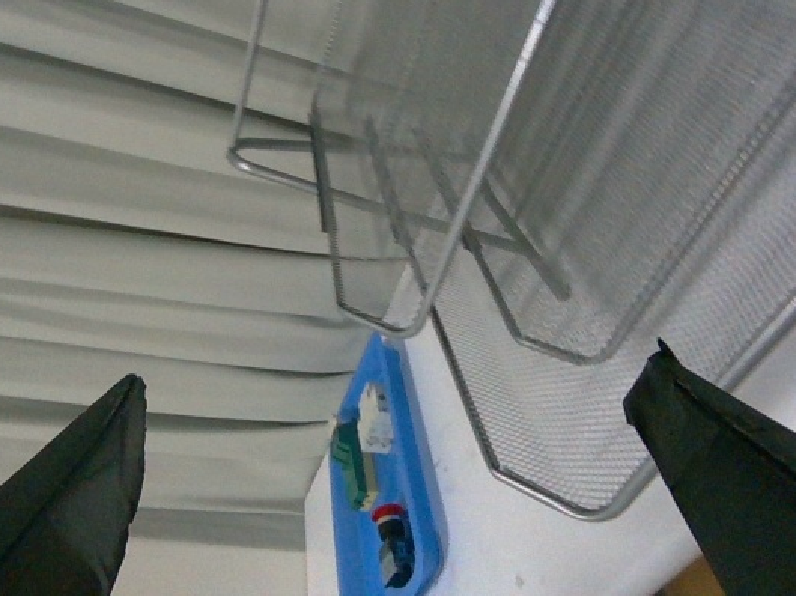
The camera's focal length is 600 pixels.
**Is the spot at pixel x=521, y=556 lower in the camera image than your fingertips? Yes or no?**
Yes.

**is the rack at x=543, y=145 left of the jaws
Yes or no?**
No.

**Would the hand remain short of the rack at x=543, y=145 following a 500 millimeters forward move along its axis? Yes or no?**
No.

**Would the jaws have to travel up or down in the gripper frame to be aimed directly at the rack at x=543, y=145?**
Down.

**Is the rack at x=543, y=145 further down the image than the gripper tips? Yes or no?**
No.

